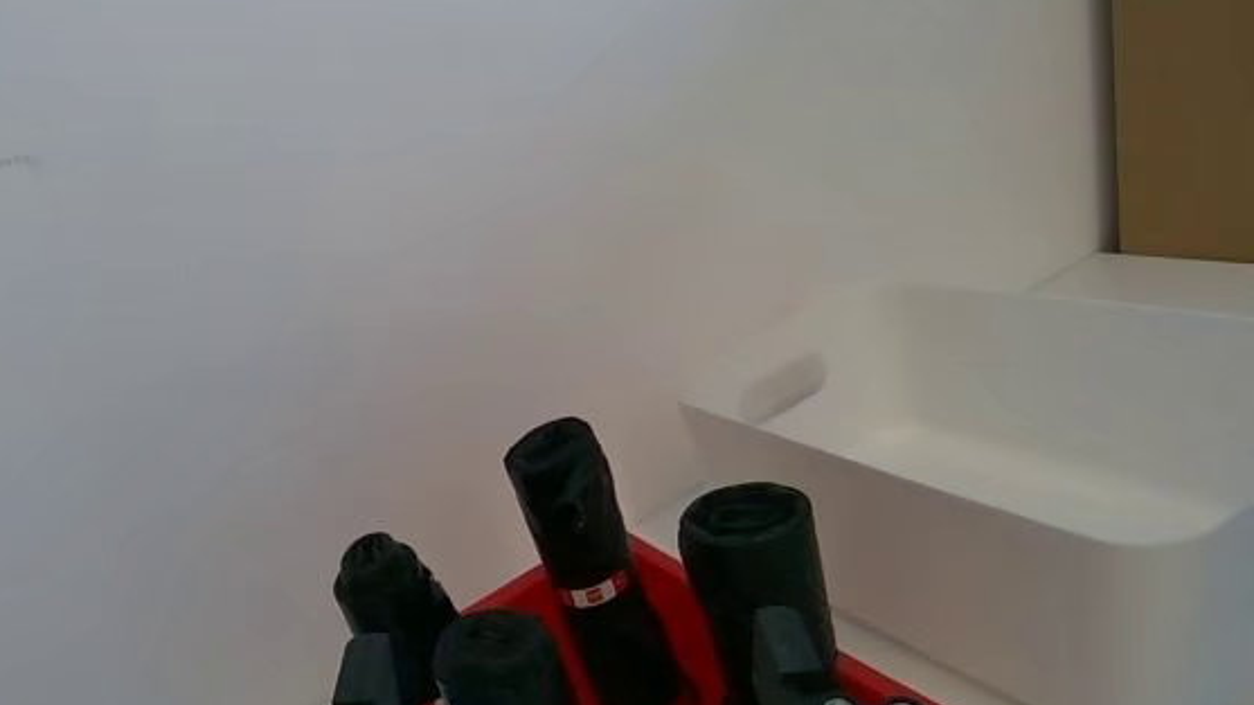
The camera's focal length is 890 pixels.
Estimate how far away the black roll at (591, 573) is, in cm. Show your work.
Actual size ~ 3.8 cm
Edges: (555, 587), (631, 558)
Size in pixels = sqrt((631 - 555)**2 + (587 - 558)**2) = 81 px
Depth = focal length * actual size / size in pixels = 890 * 3.8 / 81 = 41.8 cm
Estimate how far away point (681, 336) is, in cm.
62.6
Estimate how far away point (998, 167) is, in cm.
75.1
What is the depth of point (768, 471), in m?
0.478
